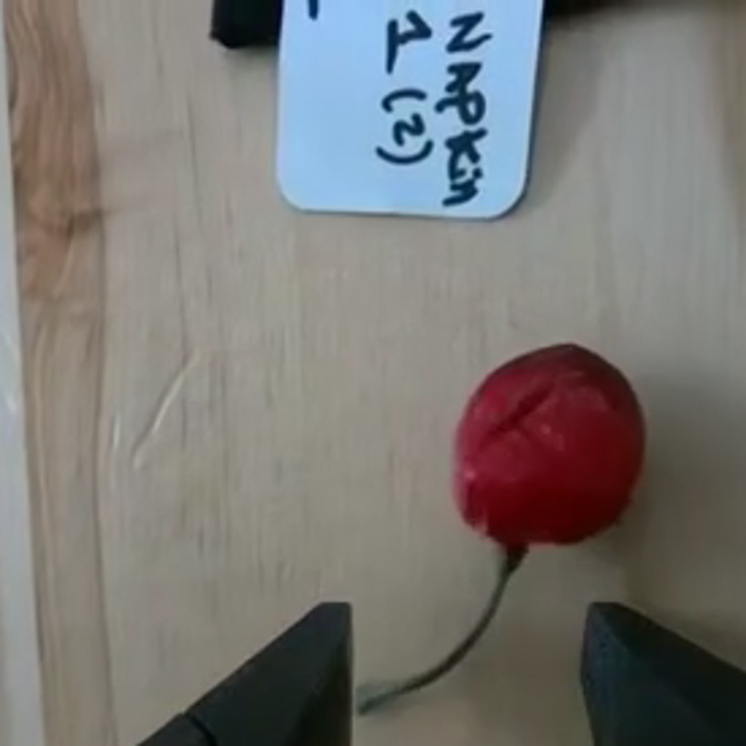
**Question:** How wide is the red fruit at column 552, row 424 from the gripper's point of view in centimeters?
**Answer:** about 2.1 cm

**Question:** Depth to the white tag at column 408, row 71, please. Report lengths in centimeters.
**Answer:** about 11.8 cm

**Question:** The red fruit at column 552, row 424 is how far from the camera in centimeters?
**Answer:** about 9.8 cm

